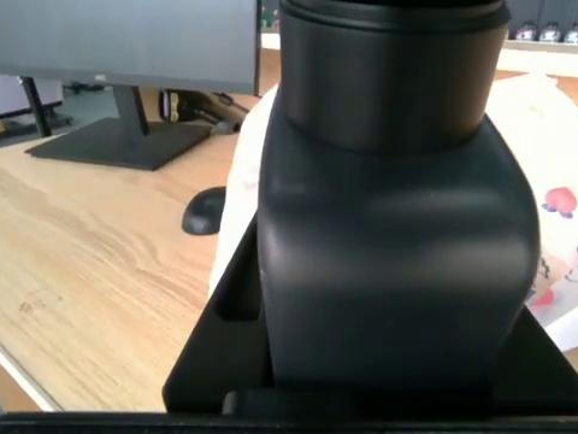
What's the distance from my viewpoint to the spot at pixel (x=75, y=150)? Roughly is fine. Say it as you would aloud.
twenty-six inches
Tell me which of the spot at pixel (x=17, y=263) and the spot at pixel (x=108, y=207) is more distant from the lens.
the spot at pixel (x=108, y=207)
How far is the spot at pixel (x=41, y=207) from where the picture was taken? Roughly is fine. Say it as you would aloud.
twenty inches
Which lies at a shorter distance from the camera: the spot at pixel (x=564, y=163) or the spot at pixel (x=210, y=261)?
the spot at pixel (x=564, y=163)
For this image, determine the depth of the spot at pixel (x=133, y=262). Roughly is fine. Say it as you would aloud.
fifteen inches
